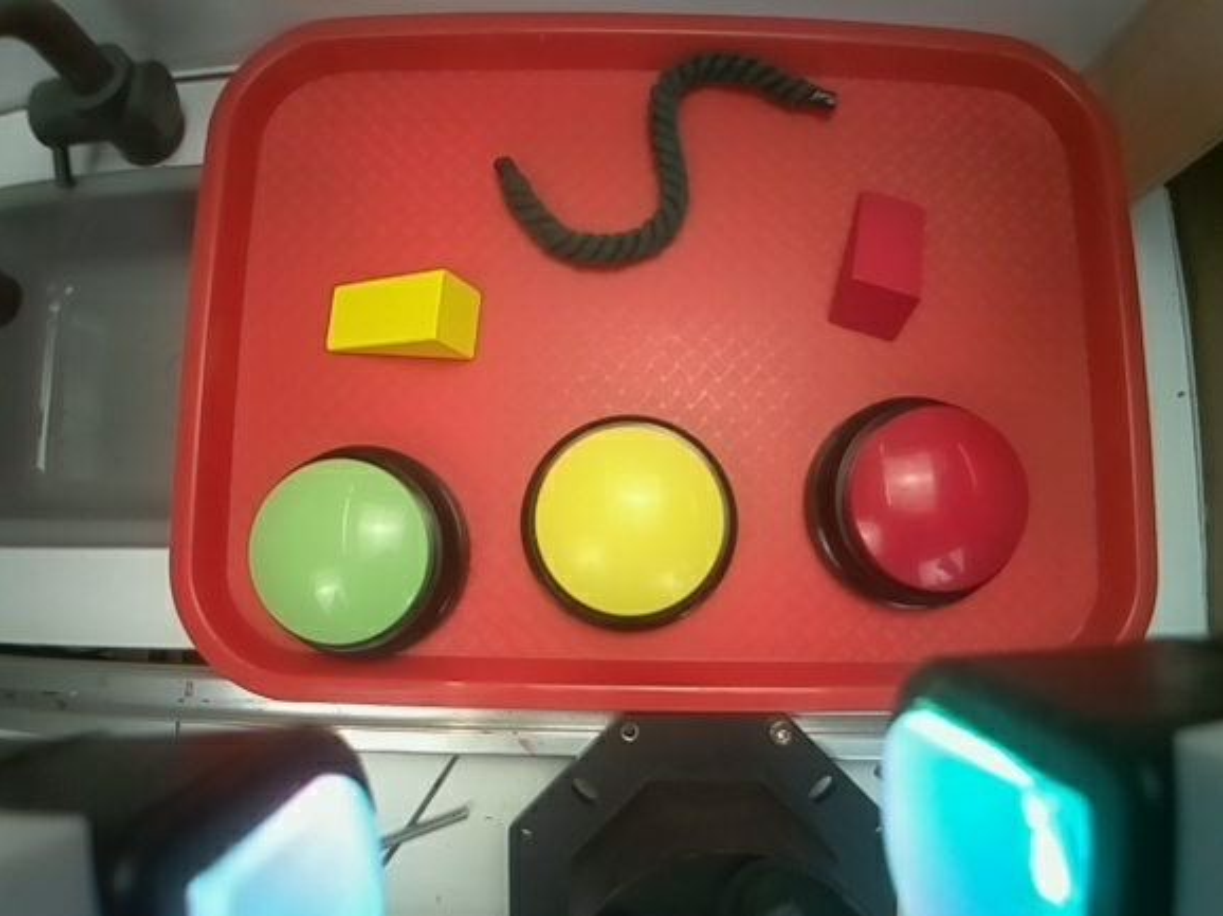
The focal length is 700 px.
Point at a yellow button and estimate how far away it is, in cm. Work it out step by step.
Position in the image: (629, 521)
Edge pixels: (555, 449), (702, 596)
Span in pixels = √((702 - 555)² + (596 - 449)²) = 208 px
Physical span ≈ 7.9 cm
Depth = focal length × physical span / span in pixels = 700 × 7.9 / 208 = 26.6 cm
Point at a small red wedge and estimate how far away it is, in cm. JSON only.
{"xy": [877, 263], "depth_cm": 28.7}
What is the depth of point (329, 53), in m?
0.31
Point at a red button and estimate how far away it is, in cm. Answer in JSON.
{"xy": [934, 498], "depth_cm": 26.7}
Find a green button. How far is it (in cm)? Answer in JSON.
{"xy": [343, 557], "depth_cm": 25.6}
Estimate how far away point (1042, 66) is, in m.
0.30
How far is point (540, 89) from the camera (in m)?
0.31
